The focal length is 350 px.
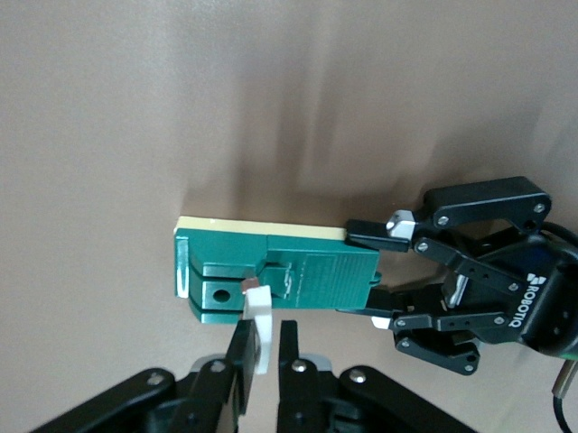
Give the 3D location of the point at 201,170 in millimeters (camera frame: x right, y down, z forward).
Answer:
(-50, -27, 196)

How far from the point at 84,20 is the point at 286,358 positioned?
0.569 ft

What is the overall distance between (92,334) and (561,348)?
0.29 meters

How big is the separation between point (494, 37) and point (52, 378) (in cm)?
36.2

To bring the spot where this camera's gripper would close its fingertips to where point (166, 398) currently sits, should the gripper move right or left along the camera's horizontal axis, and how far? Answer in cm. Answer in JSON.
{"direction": "left", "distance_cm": 2.7}

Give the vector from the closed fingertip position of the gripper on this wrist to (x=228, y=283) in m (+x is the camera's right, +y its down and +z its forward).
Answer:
(-0.021, -0.026, 0.014)

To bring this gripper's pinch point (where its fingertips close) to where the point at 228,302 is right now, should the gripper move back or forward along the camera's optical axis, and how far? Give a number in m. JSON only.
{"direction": "forward", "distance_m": 0.019}

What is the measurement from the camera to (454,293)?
0.20 m

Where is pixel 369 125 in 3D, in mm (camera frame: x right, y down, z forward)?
(43, -51, 193)

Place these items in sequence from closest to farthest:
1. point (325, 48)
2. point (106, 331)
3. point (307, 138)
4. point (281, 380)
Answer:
point (281, 380) → point (325, 48) → point (307, 138) → point (106, 331)

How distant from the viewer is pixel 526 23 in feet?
0.57

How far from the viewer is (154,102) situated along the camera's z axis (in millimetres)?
178

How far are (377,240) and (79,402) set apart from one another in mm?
266

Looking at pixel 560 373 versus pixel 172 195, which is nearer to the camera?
pixel 172 195

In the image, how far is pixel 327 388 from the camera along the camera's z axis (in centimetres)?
11.2

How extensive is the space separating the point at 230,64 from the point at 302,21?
4.0 cm

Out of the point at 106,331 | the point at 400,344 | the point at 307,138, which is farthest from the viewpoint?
the point at 106,331

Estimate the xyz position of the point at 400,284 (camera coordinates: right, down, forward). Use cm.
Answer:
(7.8, 4.7, 24.8)

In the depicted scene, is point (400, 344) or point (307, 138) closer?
point (307, 138)

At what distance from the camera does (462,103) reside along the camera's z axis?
0.19 m

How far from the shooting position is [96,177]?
19.3cm

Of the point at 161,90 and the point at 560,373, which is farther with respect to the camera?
the point at 560,373

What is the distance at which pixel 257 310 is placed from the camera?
15.5 centimetres

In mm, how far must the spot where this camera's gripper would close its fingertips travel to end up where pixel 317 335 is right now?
107

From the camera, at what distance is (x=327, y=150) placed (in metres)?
0.20

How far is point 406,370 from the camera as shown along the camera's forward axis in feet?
0.95

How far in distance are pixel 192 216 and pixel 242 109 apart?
0.230 feet
